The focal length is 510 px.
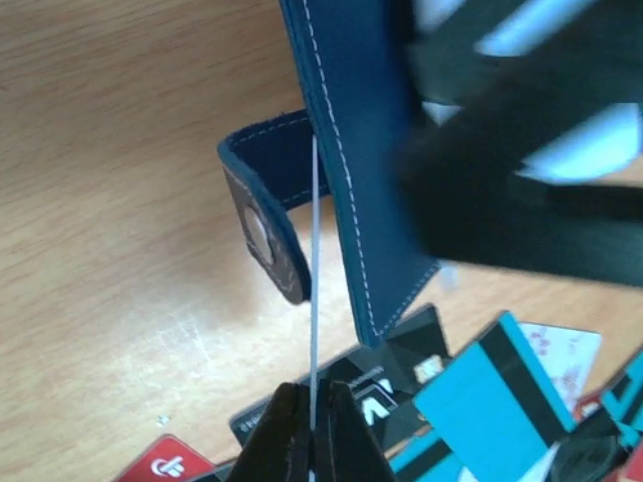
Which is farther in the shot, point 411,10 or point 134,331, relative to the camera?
point 134,331

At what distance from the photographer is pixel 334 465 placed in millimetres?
64

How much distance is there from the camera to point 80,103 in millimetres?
123

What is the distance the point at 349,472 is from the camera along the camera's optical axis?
0.062 m

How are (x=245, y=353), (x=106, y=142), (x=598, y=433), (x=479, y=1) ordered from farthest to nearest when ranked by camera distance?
(x=598, y=433) → (x=245, y=353) → (x=106, y=142) → (x=479, y=1)

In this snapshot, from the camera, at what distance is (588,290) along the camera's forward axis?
22.2cm

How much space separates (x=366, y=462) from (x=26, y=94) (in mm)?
113

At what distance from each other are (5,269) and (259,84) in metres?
0.083

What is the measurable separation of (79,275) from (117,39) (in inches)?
2.48

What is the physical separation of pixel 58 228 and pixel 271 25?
0.079m

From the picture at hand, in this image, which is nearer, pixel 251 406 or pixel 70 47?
pixel 70 47

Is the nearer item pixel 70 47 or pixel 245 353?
pixel 70 47

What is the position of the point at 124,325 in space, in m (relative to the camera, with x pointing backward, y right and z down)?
(-0.146, -0.058, 0.025)

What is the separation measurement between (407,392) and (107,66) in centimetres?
15.3

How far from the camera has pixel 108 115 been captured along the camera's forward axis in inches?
4.99

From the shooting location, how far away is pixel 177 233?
14.3 cm

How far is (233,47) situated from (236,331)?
85 mm

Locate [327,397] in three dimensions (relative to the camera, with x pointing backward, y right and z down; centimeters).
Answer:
(-8.5, 0.1, 2.6)

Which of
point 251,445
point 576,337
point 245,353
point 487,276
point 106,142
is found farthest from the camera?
point 576,337

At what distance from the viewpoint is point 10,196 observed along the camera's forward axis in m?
0.124

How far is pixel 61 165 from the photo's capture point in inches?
4.96

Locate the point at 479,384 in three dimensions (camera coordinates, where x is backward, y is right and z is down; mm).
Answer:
(-211, 66, 60)

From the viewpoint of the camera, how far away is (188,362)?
158mm
